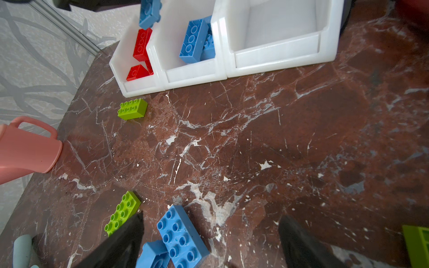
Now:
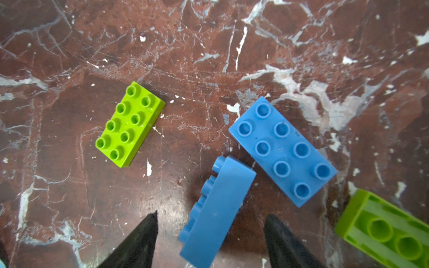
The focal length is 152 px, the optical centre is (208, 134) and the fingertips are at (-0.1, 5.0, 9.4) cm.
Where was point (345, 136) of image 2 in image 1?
[224, 230]
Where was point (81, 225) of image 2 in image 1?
out of view
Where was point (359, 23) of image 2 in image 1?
[231, 156]
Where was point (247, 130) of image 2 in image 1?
[160, 226]
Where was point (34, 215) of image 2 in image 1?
out of view
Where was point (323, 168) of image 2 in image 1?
[190, 254]
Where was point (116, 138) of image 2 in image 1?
[113, 225]
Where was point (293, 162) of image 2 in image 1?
[179, 249]
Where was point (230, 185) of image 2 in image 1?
[144, 260]
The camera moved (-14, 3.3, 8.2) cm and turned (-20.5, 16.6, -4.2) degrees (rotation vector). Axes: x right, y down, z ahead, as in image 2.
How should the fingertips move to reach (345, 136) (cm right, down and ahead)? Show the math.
In image 1: (224, 230)
Lens distortion: small
Corrected for the turn = (224, 230) rotated by (20.5, -16.6, 4.2) degrees = (176, 166)
Parallax in x = 176 - 345 = -169 px
Pixels from centre = 176 - 208 = -32 px
Depth = (focal length × move right - pixels from centre × move ahead) / parallax = (152 × (-14) - (-32) × 8.2) / (-169) = (-2128 - (-262.4)) / (-169) = -1865.6 / (-169) = 11.0 cm
Right of the camera = (x - centre x) × depth / focal length = (345 - 208) × 11.0 / 152 = 9.9 cm
Down from the camera = (y - centre y) × depth / focal length = (136 - 134) × 11.0 / 152 = 0.1 cm
Offset = (right, down, depth) - fingertips = (9.9, 0.1, 11.0) - (-0.1, 5.0, 9.4) = (10.0, -4.9, 1.6) cm
Would the fingertips close on that exact spot? no
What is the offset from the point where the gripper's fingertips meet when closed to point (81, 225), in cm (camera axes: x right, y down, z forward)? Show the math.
In image 1: out of view, so can't triangulate
Depth ≈ 14.0 cm
Right of the camera ≈ -11.8 cm
Down from the camera ≈ 7.9 cm
Offset = (right, down, depth) - fingertips = (-11.8, 7.9, 14.0) - (-0.1, 5.0, 9.4) = (-11.7, 2.9, 4.6) cm
Would the fingertips close on that exact spot? no
